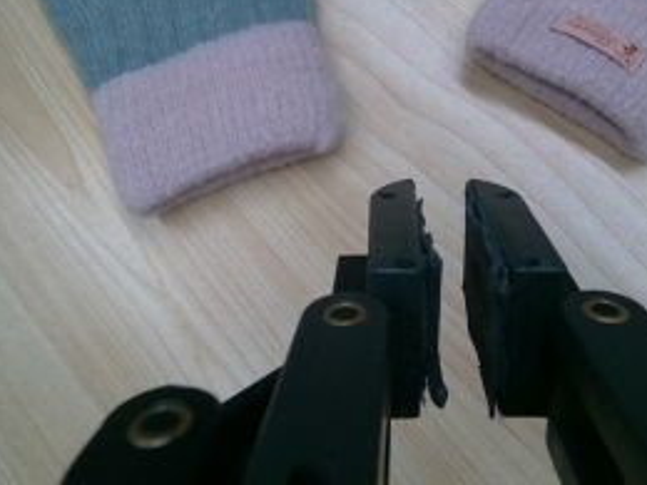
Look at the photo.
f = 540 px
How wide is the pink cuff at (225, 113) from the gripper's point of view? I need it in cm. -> 5.1 cm, roughly.
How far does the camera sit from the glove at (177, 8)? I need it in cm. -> The glove at (177, 8) sits about 20.2 cm away.
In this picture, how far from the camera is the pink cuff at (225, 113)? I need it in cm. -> Close to 18.4 cm.
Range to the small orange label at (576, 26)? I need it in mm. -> Roughly 188 mm.
